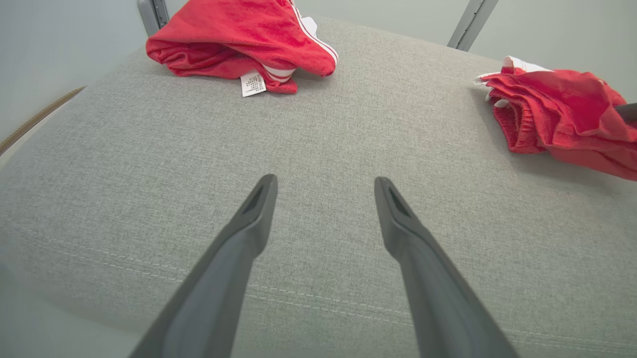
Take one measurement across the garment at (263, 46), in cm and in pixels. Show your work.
Actual size ≈ 19.3 cm
Edge pixels: (146, 46), (330, 46)
Size in pixels = 330 - 146 = 184 px
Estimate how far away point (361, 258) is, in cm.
18.8
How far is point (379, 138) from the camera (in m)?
0.246
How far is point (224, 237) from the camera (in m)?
0.073
